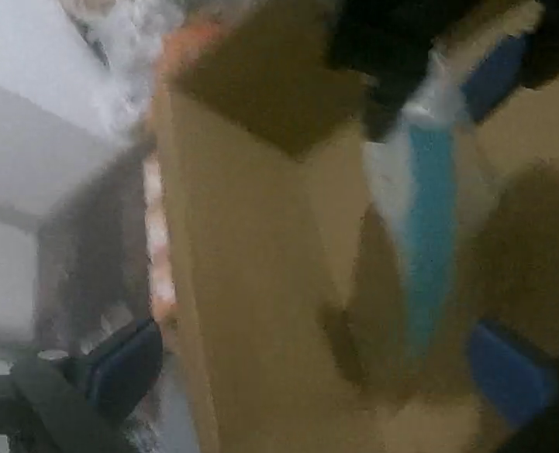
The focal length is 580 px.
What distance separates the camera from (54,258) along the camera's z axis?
641 millimetres

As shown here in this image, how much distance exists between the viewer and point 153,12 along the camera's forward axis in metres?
1.572

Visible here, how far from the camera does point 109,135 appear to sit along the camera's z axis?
1.554 metres

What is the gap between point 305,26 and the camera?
0.269 m

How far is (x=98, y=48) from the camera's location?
167.2 cm

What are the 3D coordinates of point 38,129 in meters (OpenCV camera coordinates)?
(-0.645, -0.251, 1.474)

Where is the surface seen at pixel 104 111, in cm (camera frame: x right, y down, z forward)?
(-49.4, -31.7, 159.3)

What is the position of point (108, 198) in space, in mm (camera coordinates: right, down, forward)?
(-178, -28, 600)

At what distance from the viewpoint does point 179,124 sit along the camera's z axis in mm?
273

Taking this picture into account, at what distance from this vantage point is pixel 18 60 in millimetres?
1467

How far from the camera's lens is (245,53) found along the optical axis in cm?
27.6

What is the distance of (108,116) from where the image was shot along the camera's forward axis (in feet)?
5.206
